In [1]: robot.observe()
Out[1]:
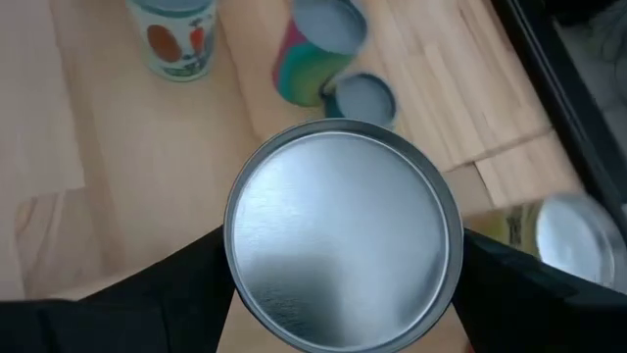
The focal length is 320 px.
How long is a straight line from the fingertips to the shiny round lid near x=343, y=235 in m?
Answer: roughly 0.018 metres
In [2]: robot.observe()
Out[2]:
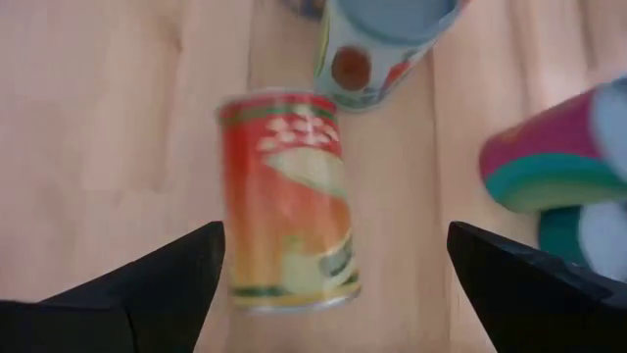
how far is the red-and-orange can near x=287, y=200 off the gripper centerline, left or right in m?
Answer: Approximately 0.021 metres left.
